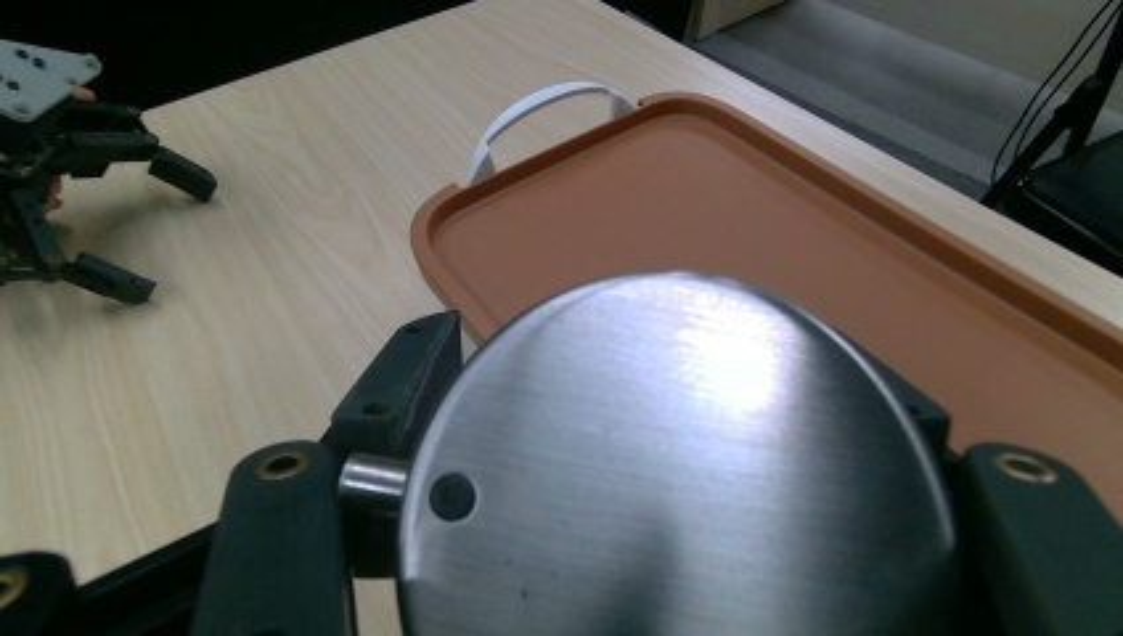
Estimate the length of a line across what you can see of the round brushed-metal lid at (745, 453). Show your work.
True size ≈ 5.9 cm
Endpoints: (419, 453), (925, 453)
Size in the image = 925 − 419 = 506 px
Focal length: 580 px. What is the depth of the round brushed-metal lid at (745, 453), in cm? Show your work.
Distance = focal length × true size ÷ size in the image = 580 × 5.9 ÷ 506 = 6.8 cm
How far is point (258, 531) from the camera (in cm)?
6.1
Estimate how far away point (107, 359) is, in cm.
32.7
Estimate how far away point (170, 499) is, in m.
0.273
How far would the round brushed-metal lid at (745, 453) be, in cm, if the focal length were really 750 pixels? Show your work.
Distance = focal length × true size ÷ size in the image = 750 × 5.9 ÷ 506 = 8.7 cm
